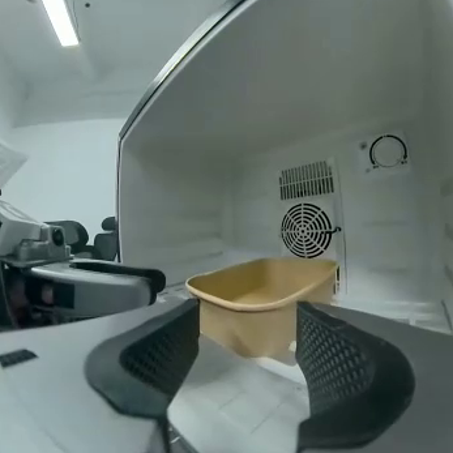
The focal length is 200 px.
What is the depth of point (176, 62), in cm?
14.4
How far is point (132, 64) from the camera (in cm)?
221.6
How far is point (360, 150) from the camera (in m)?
0.233
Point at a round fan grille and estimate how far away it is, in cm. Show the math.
Position in the image: (308, 230)
Endpoints: (287, 212), (325, 249)
Apparent size = sqrt((325 - 287)^2 + (249 - 212)^2) = 53 px
Real size: about 8.0 cm
Distance from the camera = focal length * real size / apparent size = 200 * 8.0 / 53 = 30.2 cm
